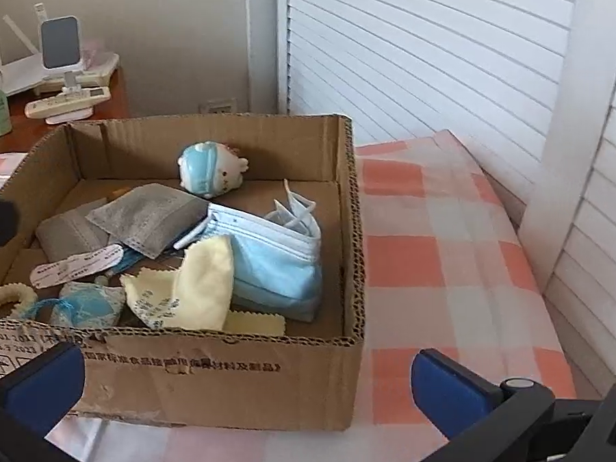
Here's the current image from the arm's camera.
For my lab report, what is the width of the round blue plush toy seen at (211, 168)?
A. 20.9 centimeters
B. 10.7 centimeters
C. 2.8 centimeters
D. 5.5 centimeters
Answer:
D
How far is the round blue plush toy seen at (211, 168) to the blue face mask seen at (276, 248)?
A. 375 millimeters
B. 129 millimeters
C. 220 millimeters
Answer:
B
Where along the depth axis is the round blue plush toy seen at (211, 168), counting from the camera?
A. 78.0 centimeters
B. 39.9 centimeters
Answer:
B
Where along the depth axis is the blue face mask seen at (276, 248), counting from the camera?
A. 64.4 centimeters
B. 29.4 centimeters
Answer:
B
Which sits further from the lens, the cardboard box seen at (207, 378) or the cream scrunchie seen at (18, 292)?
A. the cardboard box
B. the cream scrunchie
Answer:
B
